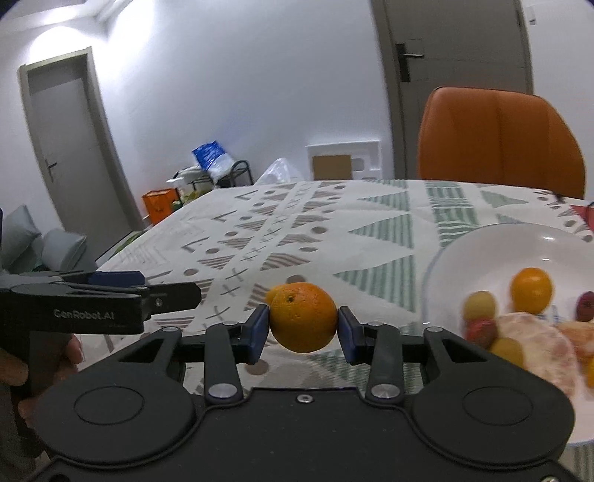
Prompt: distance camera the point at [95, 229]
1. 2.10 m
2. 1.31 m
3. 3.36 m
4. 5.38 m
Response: 1

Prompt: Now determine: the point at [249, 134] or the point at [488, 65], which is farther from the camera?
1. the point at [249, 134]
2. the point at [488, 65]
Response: 1

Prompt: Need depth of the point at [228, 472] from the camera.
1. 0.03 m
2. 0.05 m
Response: 1

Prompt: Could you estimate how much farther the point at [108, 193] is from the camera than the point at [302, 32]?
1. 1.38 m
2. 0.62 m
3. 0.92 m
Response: 3

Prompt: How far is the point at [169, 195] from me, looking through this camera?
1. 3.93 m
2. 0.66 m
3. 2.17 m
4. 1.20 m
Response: 3

